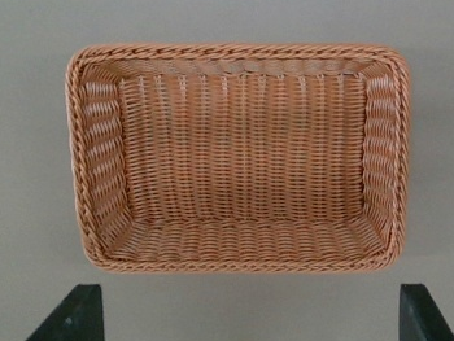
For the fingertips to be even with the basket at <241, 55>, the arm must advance 0.338 m.
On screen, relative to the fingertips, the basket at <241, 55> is higher.
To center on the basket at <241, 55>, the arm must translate left.
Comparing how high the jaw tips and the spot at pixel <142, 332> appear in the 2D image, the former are higher.
